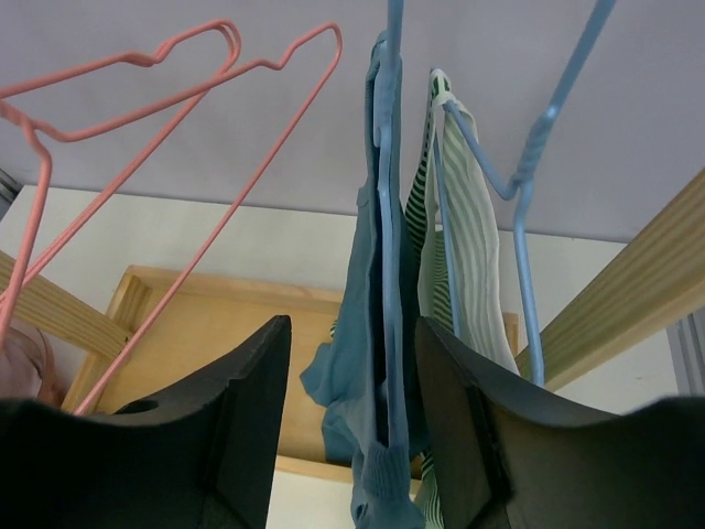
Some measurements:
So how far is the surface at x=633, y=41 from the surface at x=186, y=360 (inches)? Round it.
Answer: 26 inches
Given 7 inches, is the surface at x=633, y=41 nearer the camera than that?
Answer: Nope
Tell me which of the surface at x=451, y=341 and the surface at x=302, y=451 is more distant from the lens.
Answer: The surface at x=302, y=451
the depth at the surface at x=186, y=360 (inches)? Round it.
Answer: 24 inches
